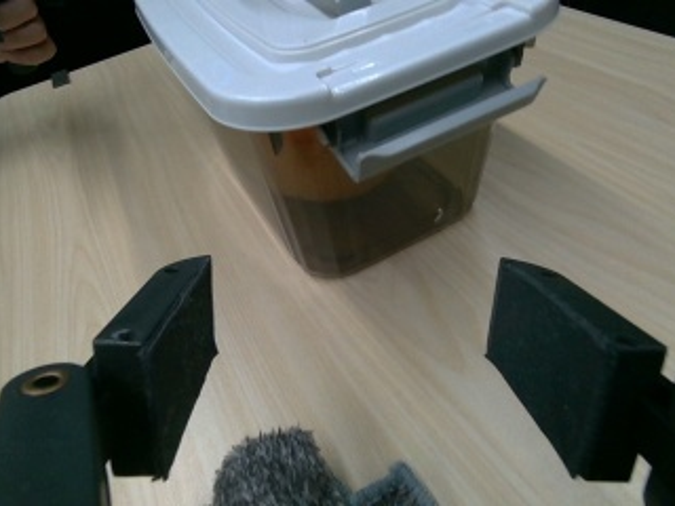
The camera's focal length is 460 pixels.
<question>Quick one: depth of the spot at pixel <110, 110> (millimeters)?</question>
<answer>477mm</answer>
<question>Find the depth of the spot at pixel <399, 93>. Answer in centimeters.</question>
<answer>19cm</answer>
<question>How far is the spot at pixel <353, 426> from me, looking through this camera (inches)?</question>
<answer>8in</answer>
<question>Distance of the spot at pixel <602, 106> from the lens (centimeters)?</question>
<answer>37cm</answer>
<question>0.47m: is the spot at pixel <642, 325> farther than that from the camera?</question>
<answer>no</answer>
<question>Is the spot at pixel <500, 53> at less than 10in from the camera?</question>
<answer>yes</answer>
